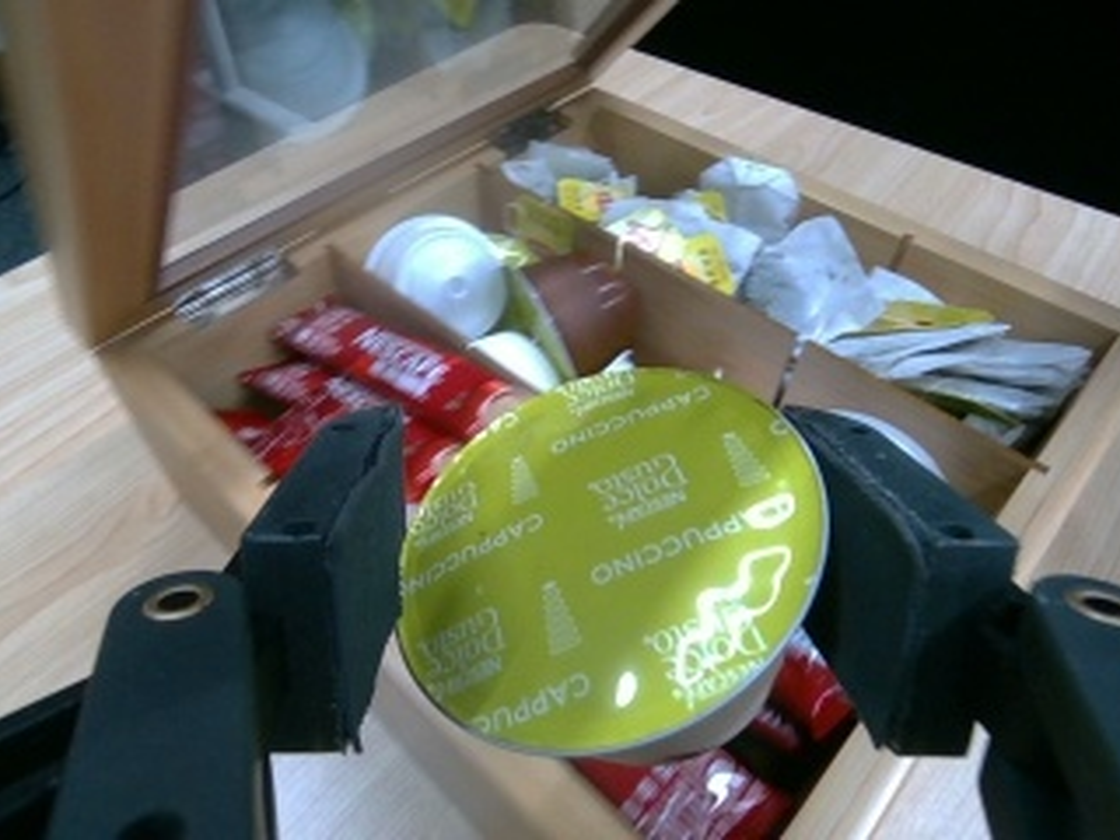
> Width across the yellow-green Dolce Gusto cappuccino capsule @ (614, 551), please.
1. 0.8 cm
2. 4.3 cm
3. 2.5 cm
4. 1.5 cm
2
